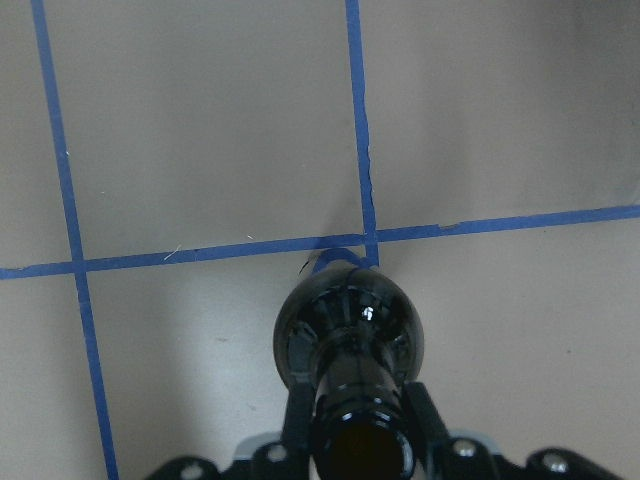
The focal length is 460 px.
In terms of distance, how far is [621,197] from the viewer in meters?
0.358

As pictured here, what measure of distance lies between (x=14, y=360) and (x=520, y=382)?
16.82 inches

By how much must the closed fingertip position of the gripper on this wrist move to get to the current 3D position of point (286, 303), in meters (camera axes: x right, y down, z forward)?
(-0.031, -0.026, 0.079)

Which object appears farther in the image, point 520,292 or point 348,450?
point 520,292

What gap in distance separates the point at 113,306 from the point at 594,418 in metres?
0.410

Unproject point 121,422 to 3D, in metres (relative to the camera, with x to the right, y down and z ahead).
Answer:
(-0.176, 0.160, 0.397)

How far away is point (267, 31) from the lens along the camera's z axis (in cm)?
35.3

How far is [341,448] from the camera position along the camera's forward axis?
0.457 ft

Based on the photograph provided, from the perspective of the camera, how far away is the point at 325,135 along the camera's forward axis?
1.184ft

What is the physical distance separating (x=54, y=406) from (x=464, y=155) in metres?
0.403

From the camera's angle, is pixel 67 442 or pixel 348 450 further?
pixel 67 442

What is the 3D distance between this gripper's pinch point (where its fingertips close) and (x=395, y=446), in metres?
0.022

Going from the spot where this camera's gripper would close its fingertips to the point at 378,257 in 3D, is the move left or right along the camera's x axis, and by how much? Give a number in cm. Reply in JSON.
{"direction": "right", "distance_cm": 3.1}

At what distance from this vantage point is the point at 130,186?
0.372 m

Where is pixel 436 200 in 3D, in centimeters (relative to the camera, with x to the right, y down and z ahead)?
(8.7, -2.9, 36.4)

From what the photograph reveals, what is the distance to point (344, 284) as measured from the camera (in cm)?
23.2

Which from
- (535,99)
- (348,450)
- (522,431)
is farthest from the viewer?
(522,431)

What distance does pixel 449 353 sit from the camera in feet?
1.242

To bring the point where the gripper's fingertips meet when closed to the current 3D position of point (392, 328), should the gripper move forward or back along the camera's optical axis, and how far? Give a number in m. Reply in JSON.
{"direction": "forward", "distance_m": 0.062}

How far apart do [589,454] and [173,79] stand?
1.501ft

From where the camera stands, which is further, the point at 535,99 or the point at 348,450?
the point at 535,99

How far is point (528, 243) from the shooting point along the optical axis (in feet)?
1.199

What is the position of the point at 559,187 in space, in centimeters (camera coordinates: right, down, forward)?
(18.2, -3.9, 35.9)

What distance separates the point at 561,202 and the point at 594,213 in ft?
0.090

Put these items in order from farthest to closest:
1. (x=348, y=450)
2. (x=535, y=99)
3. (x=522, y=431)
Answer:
(x=522, y=431), (x=535, y=99), (x=348, y=450)

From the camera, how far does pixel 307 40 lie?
0.353 m

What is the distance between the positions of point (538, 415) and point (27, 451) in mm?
442
